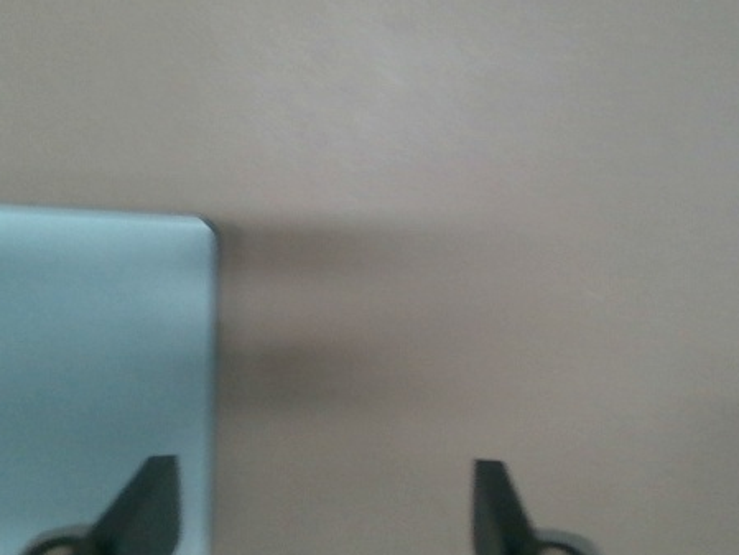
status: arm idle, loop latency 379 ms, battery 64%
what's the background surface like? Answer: Plain, smooth beige-grey surface
Estimate how far from the lens the point located at (25, 368) is. [cm] Just the number. Answer: 36.2
The spot at pixel (374, 429) — depth? [cm] Just the number. Answer: 39.5
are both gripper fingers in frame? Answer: Yes, both dark finger tips show along the bottom edge.
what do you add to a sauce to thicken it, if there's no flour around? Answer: Cornstarch mixed with cold water
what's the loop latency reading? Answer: The loop latency is 379 ms.
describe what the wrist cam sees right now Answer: A flat, pale blue panel with a rounded corner sits at the left against a plain beige-grey surface, with two dark gripper fingers at the bottom.
Give me the range from the camera to the spot at pixel (423, 191). [cm] Just the number. Answer: 36.8
